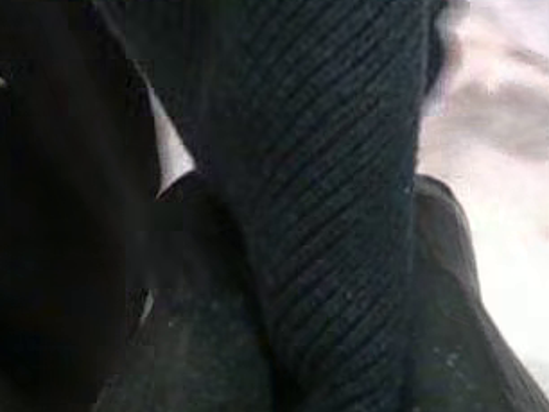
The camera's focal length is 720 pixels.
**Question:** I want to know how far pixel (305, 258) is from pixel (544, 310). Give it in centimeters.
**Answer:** 78.7 cm

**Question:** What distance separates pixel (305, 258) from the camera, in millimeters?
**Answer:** 59 mm

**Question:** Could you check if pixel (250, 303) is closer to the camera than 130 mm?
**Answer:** yes

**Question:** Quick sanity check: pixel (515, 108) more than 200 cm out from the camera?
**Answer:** no

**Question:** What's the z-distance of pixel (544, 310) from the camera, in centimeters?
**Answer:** 78.3 cm

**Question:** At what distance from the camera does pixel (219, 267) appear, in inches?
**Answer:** 2.5 in

